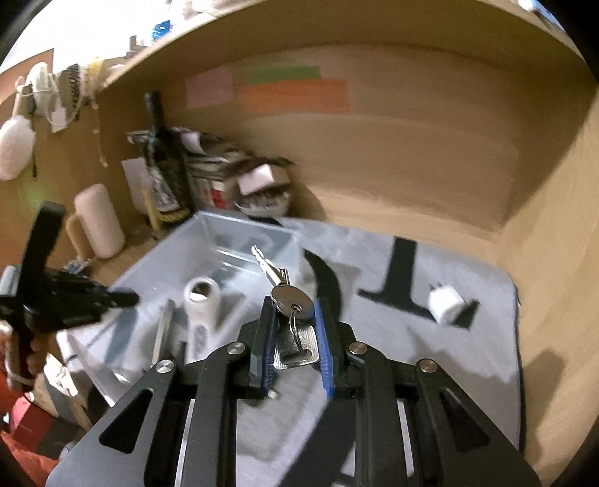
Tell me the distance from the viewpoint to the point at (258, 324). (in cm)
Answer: 9.3 cm
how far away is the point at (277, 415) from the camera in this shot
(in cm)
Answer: 16.9 cm
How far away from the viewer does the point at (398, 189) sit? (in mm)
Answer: 374 mm
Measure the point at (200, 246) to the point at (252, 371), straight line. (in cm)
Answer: 29.6 cm
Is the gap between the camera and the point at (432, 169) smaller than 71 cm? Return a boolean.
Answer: true
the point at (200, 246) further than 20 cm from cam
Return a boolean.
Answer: true
